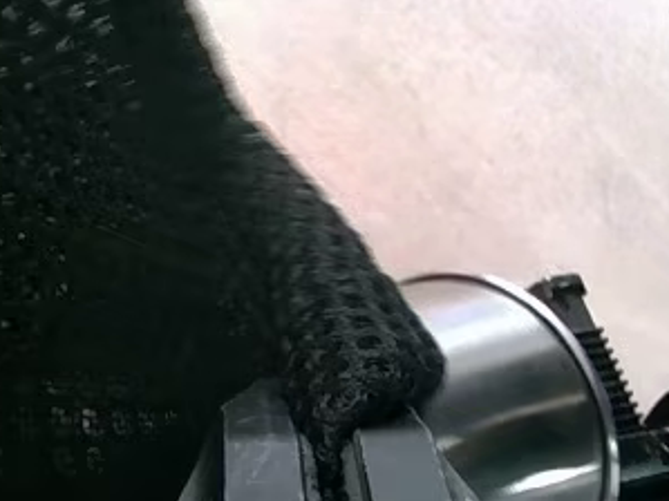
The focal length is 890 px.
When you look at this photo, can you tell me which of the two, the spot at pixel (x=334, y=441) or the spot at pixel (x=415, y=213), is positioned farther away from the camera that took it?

spot at pixel (x=415, y=213)

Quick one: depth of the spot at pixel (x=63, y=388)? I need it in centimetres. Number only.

12.2

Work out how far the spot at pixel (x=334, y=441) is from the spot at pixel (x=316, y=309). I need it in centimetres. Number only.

1.5

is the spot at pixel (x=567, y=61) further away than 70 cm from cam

Nope.

